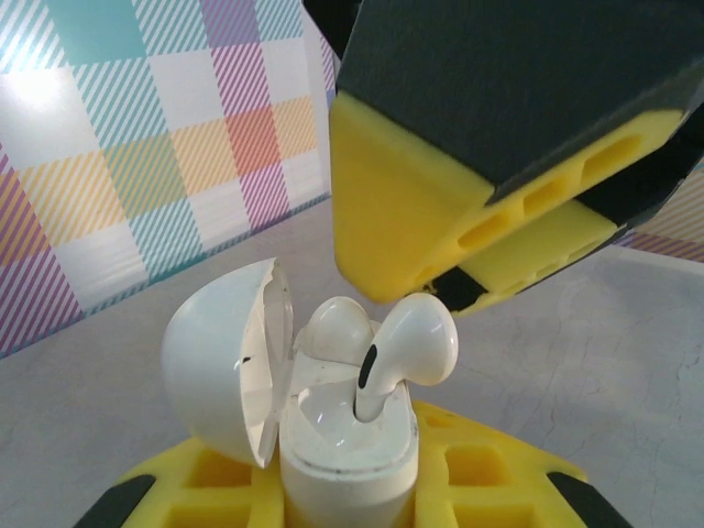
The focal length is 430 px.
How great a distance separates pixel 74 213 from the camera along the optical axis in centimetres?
48.8

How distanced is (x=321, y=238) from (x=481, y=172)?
0.563 metres

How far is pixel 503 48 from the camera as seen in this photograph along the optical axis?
6.4cm

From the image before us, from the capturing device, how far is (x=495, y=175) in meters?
0.062

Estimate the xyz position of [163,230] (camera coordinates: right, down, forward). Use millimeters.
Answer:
(-243, -47, 575)

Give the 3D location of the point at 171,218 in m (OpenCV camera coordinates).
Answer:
(-0.235, -0.063, 0.579)

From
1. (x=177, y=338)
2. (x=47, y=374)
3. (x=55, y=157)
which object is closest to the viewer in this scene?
(x=177, y=338)

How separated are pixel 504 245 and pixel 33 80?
19.80 inches

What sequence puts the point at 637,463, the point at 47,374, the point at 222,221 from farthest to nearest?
the point at 222,221, the point at 47,374, the point at 637,463

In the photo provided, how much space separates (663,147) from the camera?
0.118 meters

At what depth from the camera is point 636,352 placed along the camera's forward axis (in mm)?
363

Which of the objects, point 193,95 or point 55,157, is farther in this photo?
point 193,95

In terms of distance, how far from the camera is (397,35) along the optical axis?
7.2 centimetres

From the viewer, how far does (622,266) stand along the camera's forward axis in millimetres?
482

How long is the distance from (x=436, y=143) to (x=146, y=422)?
361mm

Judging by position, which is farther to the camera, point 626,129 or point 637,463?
point 637,463

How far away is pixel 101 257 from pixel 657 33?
0.575m

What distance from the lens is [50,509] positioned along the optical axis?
0.940 feet

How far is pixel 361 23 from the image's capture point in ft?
0.249

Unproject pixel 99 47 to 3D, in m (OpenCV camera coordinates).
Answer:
(-0.270, -0.238, 0.468)

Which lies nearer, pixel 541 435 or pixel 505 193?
pixel 505 193
